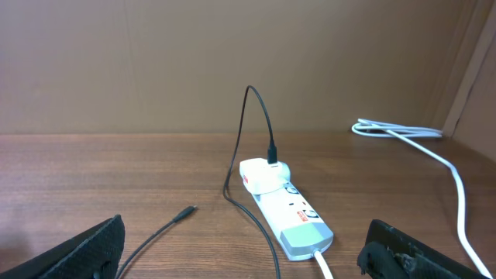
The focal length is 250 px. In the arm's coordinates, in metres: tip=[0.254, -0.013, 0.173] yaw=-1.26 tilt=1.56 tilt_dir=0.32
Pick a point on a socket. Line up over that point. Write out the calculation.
Socket: at (302, 229)
Where the gripper would land: below the image
Offset right in the image ~ 0.071 m
Offset up in the image ~ 0.162 m
Image right, in the arm's axes = (cos(yaw), sin(yaw)) = (cos(-1.26), sin(-1.26)) = (0.306, -0.952)
Image up, in the arm's axes = (-sin(yaw), cos(yaw)) = (0.952, 0.306)
Move = offset right * image right + offset up * image up = 0.071 * (0.306, -0.952) + 0.162 * (0.952, 0.306) = (0.176, -0.018) m
Target = tip + move = (0.254, -0.013) + (0.176, -0.018) = (0.430, -0.031) m
Length of the move = sqrt(0.176**2 + (-0.018)**2) = 0.177 m
Already lined up (within 0.02 m)? 0.177 >= 0.02, so no
